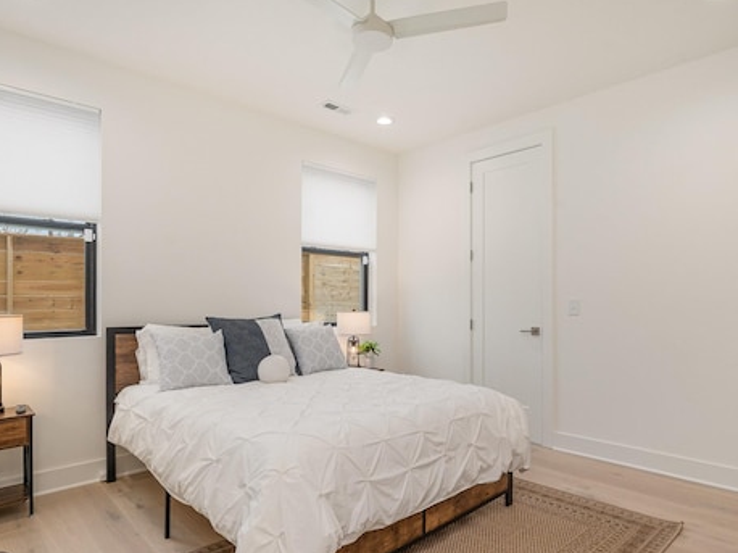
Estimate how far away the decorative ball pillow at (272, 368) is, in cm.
318.7
